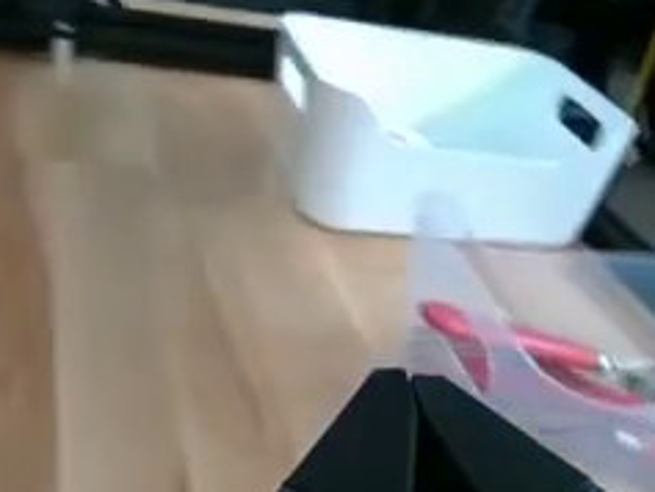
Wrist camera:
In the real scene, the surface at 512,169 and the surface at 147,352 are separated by 23.7 cm, point to point.
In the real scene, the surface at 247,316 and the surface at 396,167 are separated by 12.7 cm, point to point.
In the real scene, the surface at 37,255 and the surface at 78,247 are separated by 2.2 cm, point to point.
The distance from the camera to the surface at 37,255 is 41.1 cm.
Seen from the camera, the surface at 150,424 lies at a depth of 33.0 cm.
